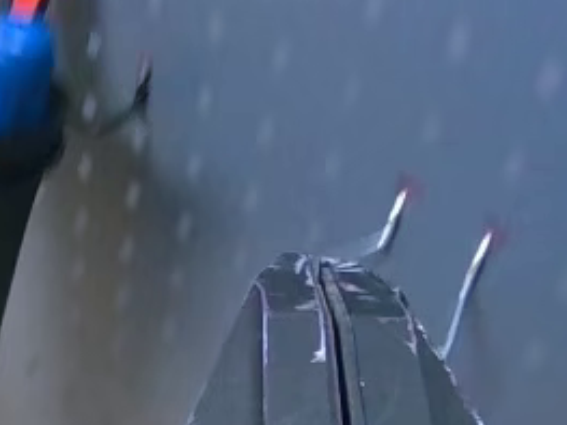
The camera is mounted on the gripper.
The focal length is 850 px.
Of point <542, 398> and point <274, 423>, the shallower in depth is point <274, 423>.
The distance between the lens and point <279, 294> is 10.2 centimetres.
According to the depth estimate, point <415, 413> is 8.5 centimetres from the camera.
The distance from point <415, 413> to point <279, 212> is 18.8 centimetres.
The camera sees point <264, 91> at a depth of 25.8 centimetres.
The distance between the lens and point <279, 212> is 27.1 centimetres.
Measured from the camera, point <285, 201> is 26.8 centimetres away.
